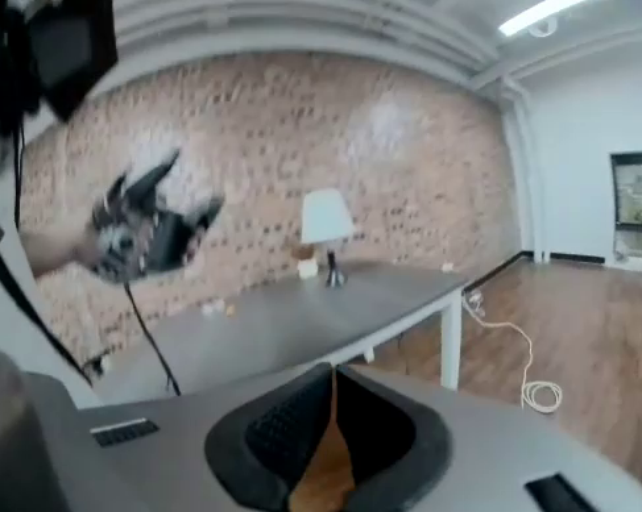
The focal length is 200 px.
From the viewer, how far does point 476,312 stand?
4.749 ft

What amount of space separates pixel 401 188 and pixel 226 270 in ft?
4.605

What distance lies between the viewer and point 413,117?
146.1 cm

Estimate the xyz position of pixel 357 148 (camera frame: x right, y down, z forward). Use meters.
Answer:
(0.263, -0.789, 1.341)

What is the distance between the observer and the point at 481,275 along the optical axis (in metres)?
1.903

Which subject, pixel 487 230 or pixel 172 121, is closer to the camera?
pixel 172 121

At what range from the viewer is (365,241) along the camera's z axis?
1416 mm

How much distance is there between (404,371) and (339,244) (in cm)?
95.9

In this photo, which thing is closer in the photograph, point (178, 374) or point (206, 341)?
point (178, 374)

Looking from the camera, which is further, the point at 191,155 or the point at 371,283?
the point at 191,155

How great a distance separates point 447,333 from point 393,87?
192.2 centimetres

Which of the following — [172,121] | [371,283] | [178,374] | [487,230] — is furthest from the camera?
[487,230]

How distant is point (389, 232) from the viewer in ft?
4.824

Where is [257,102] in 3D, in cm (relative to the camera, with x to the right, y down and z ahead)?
(-42.2, -102.5, 111.3)

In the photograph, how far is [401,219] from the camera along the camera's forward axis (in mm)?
1495

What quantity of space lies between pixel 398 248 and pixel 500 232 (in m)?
1.726

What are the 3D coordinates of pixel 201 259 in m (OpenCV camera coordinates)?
(-0.729, 0.019, 1.109)

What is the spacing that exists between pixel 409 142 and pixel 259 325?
173.8 centimetres

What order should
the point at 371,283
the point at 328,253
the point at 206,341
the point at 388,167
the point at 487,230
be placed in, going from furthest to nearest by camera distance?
1. the point at 487,230
2. the point at 388,167
3. the point at 328,253
4. the point at 371,283
5. the point at 206,341

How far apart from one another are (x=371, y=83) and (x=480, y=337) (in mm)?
2163

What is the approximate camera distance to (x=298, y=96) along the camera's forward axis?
3.876 feet

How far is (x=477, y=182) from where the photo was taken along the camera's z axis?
1776mm

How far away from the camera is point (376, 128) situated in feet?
4.494
